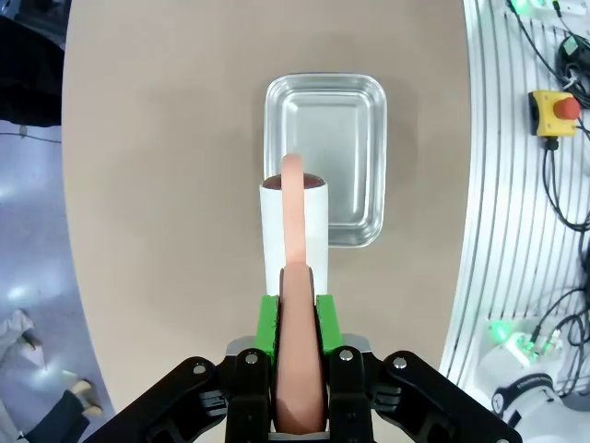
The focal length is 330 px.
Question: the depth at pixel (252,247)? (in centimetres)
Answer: 43.3 centimetres

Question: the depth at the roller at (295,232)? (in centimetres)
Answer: 15.7 centimetres

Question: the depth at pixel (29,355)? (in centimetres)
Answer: 165.4 centimetres

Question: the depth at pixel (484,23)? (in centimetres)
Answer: 45.0 centimetres

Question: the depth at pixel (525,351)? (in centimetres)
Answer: 50.2 centimetres

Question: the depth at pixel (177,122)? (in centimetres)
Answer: 40.8 centimetres

